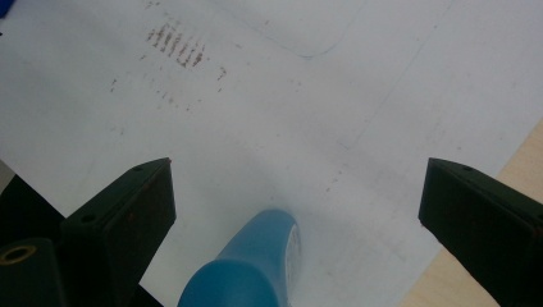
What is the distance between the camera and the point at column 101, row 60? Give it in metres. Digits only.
0.351
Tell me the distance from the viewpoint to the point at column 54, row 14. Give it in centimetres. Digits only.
36.3
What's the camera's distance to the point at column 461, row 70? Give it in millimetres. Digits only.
281
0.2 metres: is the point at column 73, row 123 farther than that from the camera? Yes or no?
Yes
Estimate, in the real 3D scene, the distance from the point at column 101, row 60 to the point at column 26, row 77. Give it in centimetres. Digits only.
11.8
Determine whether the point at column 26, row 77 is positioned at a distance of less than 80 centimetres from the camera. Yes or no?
Yes
